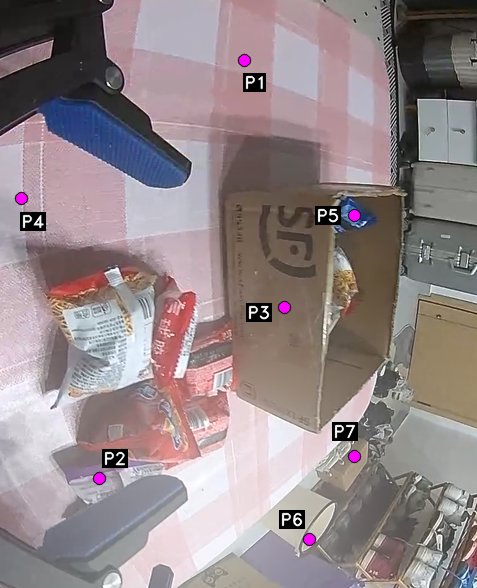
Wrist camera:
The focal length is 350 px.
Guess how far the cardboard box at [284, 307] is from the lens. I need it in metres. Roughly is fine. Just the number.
0.29
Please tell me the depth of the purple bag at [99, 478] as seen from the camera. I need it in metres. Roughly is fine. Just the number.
0.23
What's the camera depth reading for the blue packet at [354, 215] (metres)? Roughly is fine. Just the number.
0.36
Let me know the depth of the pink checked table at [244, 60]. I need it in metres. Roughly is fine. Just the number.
0.29
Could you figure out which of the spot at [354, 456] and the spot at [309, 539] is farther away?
spot at [354, 456]
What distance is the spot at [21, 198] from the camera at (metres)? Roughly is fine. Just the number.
0.19
